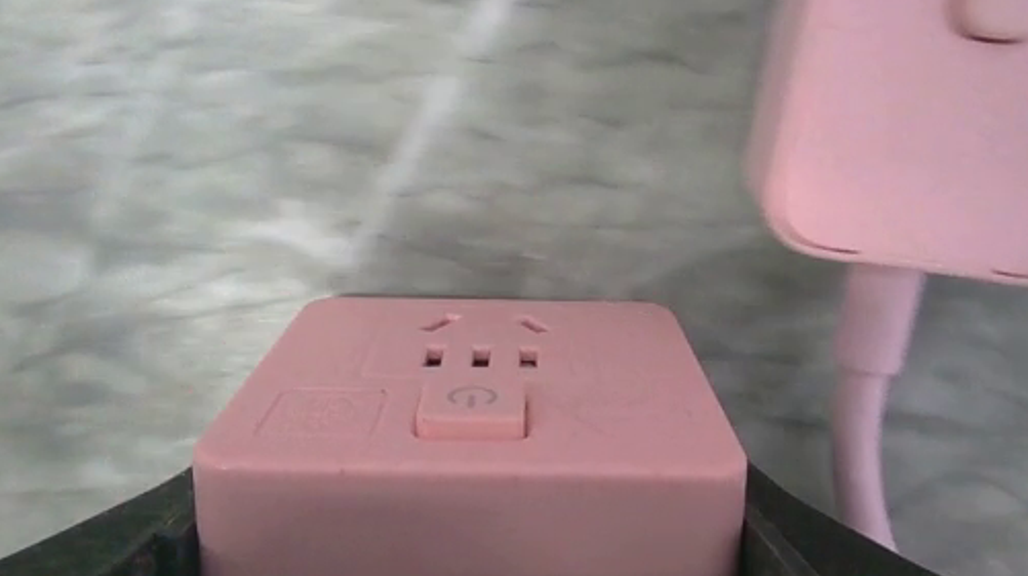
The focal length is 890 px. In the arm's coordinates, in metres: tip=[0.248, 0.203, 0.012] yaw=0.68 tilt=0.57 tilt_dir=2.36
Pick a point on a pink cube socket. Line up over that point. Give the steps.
Pink cube socket: pixel (466, 439)
Where the gripper would land: (486, 435)
Gap right in the picture: about 0.004 m
Gap up in the picture: about 0.022 m
Picture right, in the arm's axes = (cos(yaw), sin(yaw)) = (cos(0.68), sin(0.68)) = (0.778, 0.629)
Picture up, in the arm's axes = (-sin(yaw), cos(yaw)) = (-0.629, 0.778)
Move = gap right * picture right + gap up * picture up = 0.004 * (0.778, 0.629) + 0.022 * (-0.629, 0.778) = (-0.011, 0.020) m
Goal = tip + move = (0.248, 0.203) + (-0.011, 0.020) = (0.237, 0.223) m
Distance to move = sqrt((-0.011)^2 + 0.020^2) = 0.023 m
Lined up before moving (within 0.02 m)? 0.023 >= 0.02, so no
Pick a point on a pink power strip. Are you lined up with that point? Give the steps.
Pink power strip: pixel (998, 42)
Where the gripper would land: (486, 435)
Gap right in the picture: about 0.064 m
Gap up in the picture: about 0.063 m
Picture right, in the arm's axes = (cos(yaw), sin(yaw)) = (cos(0.68), sin(0.68)) = (0.778, 0.629)
Picture up, in the arm's axes = (-sin(yaw), cos(yaw)) = (-0.629, 0.778)
Move = gap right * picture right + gap up * picture up = 0.064 * (0.778, 0.629) + 0.063 * (-0.629, 0.778) = (0.010, 0.089) m
Goal = tip + move = (0.248, 0.203) + (0.010, 0.089) = (0.258, 0.292) m
Distance to move = sqrt(0.010^2 + 0.089^2) = 0.090 m
Lined up (within 0.02 m)? 0.090 >= 0.02, so no
